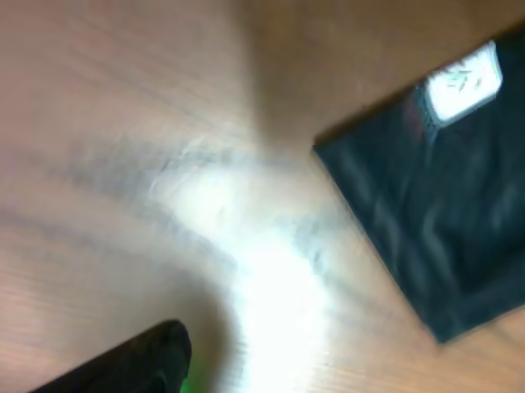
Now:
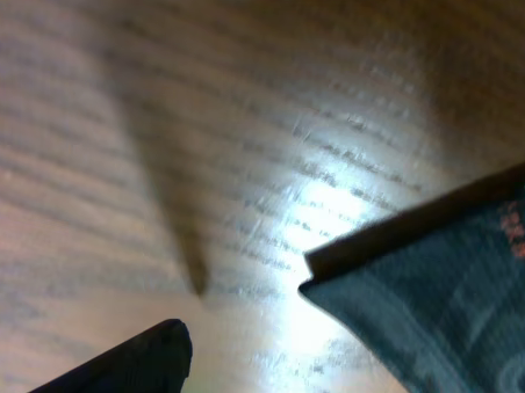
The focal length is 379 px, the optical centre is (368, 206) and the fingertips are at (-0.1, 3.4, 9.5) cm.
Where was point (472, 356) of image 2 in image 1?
[403, 208]
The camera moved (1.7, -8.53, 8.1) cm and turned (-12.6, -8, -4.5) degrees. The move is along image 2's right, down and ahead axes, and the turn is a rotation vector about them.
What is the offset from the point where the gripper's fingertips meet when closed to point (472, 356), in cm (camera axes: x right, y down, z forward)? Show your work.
Same point in image 1: (403, 208)
Lens distortion: small
Without the rotation = (403, 208) rotated by (12.6, 8, 4.5) degrees = (462, 127)
Parallax in y = 127 - 356 = -229 px
Pixels from centre = 127 - 206 = -79 px
Depth = (focal length · move down - pixels from centre · move ahead) / parallax = (379 · (-8.53) - (-79) · 8.1) / (-229) = (-3232.87 - (-639.9)) / (-229) = -2592.97 / (-229) = 11.3 cm
Right of the camera = (x - centre x) · depth / focal length = (472 - 368) · 11.3 / 379 = 3.1 cm
Down from the camera = (y - centre y) · depth / focal length = (356 - 206) · 11.3 / 379 = 4.5 cm
From the fingertips = (right, down, depth) - fingertips = (3.1, 4.5, 11.3) - (-0.1, 3.4, 9.5) = (3.2, 1.1, 1.8) cm
Would the fingertips close on that exact spot? maybe
